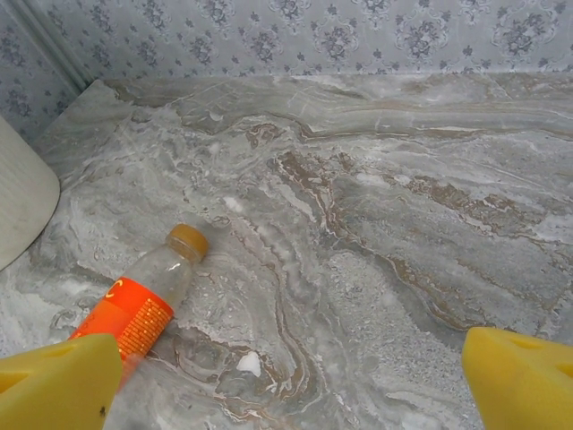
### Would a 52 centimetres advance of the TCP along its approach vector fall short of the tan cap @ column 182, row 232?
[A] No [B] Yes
[A]

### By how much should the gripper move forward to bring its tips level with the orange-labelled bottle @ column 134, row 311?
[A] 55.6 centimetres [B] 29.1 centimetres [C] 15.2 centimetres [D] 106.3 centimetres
[C]

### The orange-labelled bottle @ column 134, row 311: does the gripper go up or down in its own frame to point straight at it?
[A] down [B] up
[A]

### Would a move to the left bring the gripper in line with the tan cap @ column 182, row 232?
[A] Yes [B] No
[A]

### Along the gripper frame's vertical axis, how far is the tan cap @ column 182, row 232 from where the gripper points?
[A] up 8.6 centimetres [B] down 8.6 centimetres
[B]

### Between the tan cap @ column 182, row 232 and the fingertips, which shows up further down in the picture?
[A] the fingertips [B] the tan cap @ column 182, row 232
[A]

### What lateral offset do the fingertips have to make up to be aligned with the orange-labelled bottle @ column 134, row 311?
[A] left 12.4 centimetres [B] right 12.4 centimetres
[A]

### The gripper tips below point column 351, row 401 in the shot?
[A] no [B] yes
[A]

